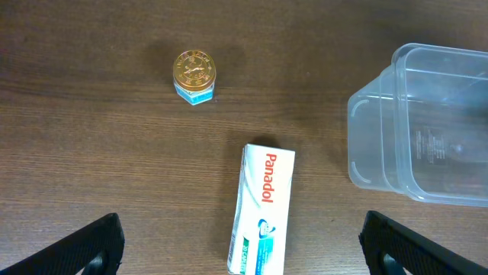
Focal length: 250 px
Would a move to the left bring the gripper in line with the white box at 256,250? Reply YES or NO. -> NO.
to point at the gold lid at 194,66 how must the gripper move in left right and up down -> 4.7 cm left, then 3.1 cm up.
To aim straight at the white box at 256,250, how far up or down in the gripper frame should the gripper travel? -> 12.3 cm down.
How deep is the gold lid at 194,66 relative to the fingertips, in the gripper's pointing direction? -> 16.6 cm.
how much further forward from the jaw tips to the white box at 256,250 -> 8.9 cm.
